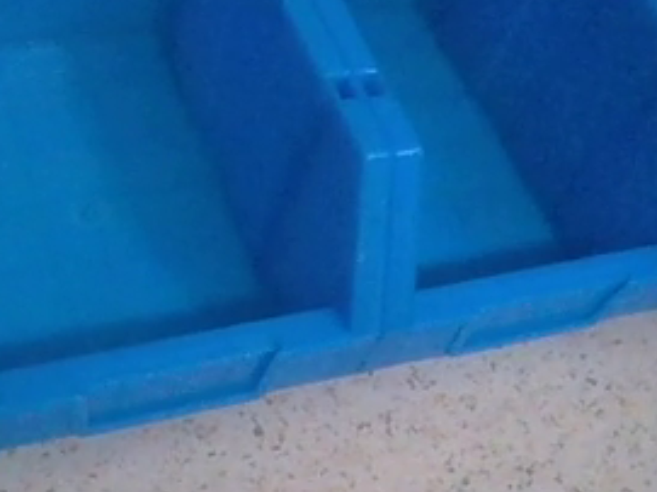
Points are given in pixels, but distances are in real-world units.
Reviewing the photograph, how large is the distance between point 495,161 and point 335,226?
0.579 ft

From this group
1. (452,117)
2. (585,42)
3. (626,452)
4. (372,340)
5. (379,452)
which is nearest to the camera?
(372,340)

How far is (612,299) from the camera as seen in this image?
40.9cm

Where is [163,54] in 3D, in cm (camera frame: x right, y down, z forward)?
(-8.3, -9.5, 47.8)

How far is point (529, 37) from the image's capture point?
1.570ft

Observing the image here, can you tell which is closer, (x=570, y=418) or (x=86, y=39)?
(x=570, y=418)

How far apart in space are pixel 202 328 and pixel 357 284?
0.277 ft

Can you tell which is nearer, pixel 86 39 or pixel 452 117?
pixel 86 39

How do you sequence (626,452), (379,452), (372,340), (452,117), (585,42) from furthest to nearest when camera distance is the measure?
(452,117)
(585,42)
(626,452)
(379,452)
(372,340)

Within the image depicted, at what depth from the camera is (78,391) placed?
0.302m

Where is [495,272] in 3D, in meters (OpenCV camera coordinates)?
(0.075, 0.013, 0.455)

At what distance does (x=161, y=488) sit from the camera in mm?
346

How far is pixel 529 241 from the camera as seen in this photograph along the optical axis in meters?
0.472

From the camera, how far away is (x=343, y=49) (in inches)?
13.75

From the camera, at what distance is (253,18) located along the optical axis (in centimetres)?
38.3

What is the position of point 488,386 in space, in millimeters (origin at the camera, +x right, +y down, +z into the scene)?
(67, 61, 417)

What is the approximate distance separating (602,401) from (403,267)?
0.139m

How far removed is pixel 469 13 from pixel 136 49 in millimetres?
171

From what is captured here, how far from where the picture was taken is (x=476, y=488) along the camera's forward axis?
384 mm

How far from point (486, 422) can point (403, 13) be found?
24.7 centimetres

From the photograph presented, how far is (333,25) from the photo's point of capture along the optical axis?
35.6 cm

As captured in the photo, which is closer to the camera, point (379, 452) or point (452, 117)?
point (379, 452)

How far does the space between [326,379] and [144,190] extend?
12.8cm
